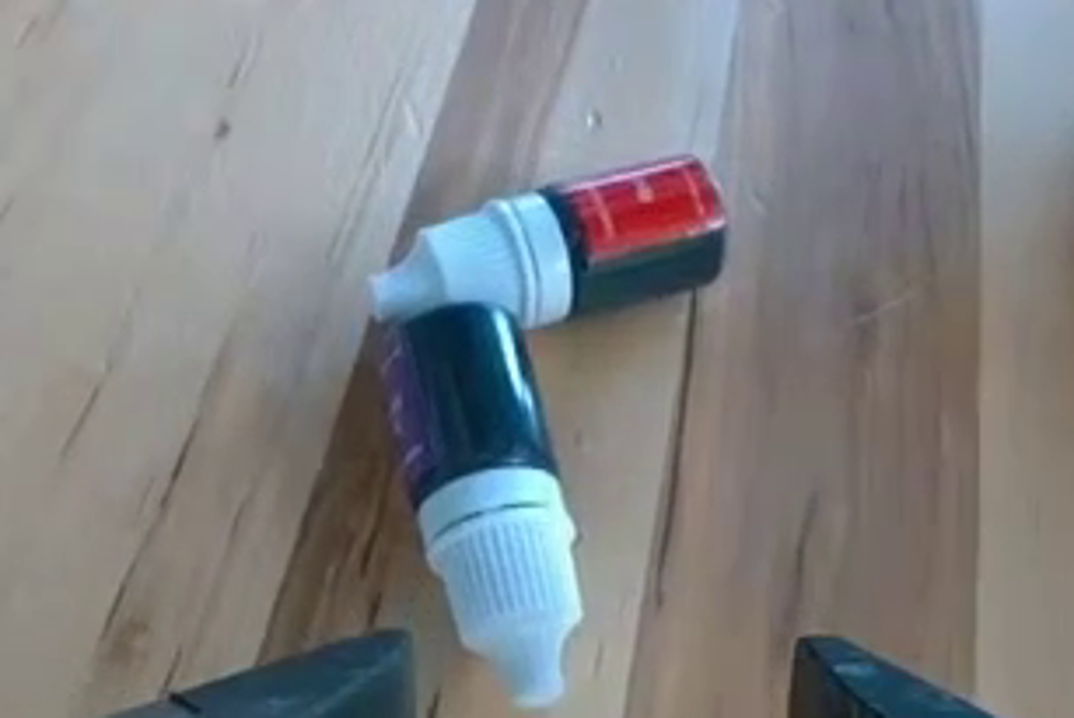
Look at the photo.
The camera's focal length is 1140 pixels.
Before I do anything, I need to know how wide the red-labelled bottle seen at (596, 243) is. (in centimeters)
Close to 1.7 centimeters.
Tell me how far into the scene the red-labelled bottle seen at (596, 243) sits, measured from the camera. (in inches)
5.9 inches from the camera.
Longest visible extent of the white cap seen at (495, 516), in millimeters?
I'd say 27 millimeters.
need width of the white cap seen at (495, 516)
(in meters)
Approximately 0.014 meters.
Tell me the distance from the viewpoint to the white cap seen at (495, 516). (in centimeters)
The camera is 12.9 centimeters from the white cap seen at (495, 516).
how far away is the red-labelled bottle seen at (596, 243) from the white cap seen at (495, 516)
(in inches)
My estimate is 1.7 inches.
